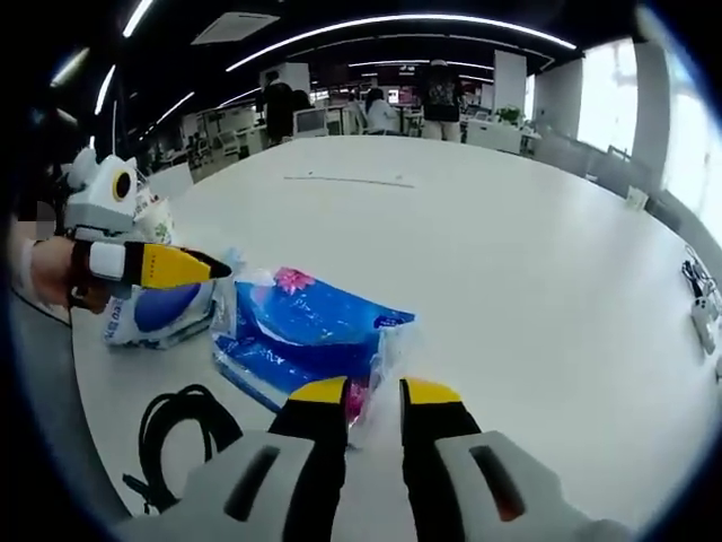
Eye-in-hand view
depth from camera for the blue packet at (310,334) About 14.8 cm.
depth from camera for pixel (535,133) About 208.1 cm.
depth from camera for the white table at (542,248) About 24.7 cm.
